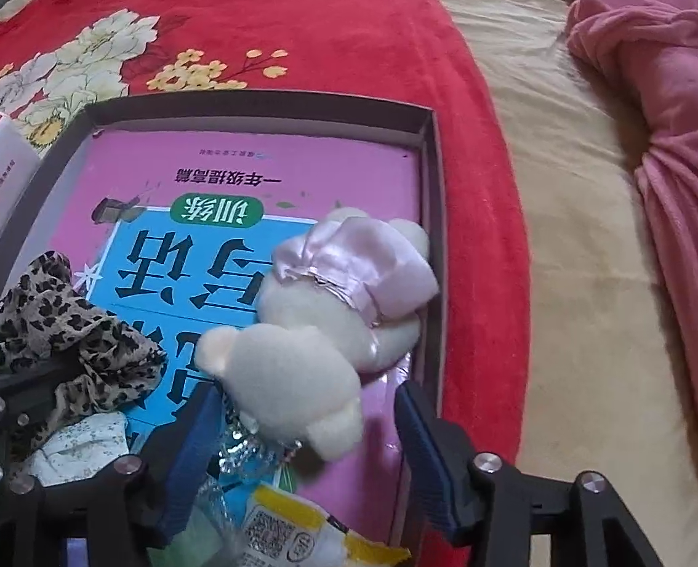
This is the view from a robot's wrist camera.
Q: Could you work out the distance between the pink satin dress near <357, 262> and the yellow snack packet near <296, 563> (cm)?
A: around 10.7 centimeters
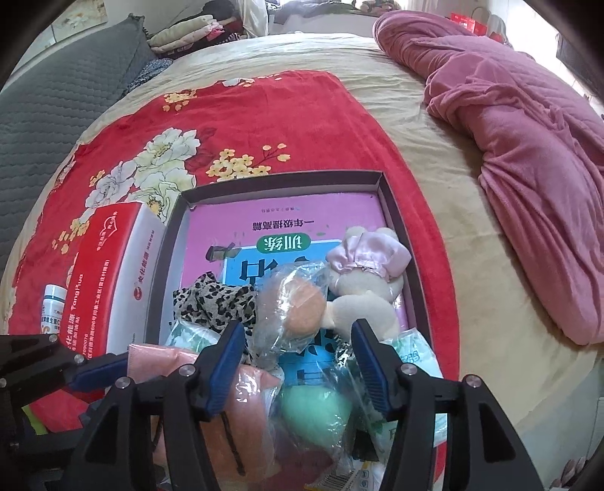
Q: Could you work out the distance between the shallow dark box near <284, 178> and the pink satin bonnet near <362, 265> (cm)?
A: around 12.5 centimeters
